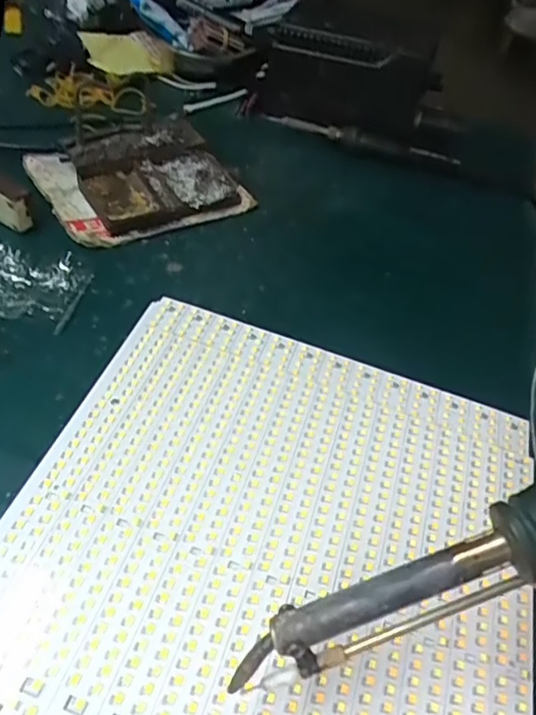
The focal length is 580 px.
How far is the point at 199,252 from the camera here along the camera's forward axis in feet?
1.390

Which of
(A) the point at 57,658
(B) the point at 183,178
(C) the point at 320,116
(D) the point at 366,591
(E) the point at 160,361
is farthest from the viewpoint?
(C) the point at 320,116

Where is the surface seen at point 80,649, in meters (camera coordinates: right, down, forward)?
(-0.074, 0.115, 0.226)

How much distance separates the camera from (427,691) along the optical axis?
23.6 cm

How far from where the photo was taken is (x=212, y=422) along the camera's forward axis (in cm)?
30.8

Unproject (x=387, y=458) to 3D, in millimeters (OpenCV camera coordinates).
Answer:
(64, 54, 309)

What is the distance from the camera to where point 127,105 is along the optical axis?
53.3cm

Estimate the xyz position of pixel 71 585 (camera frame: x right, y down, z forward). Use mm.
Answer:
(-82, 96, 242)

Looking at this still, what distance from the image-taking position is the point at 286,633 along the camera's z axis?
7.60 inches

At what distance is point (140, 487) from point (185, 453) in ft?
0.095

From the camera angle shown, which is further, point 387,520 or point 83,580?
point 387,520

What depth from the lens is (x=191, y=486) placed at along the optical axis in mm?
282

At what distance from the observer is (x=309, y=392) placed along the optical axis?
0.330 m

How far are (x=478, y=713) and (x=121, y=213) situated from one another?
14.44 inches

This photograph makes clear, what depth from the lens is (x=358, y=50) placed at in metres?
0.504

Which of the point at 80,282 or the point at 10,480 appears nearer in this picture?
the point at 10,480

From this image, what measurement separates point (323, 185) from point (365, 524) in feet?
1.054

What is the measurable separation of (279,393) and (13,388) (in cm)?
15.0

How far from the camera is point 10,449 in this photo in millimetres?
302

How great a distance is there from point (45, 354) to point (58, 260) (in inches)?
3.12

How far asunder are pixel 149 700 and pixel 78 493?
0.095 metres

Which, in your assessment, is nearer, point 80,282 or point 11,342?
point 11,342

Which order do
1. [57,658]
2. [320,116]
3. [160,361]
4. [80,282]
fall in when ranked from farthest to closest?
1. [320,116]
2. [80,282]
3. [160,361]
4. [57,658]
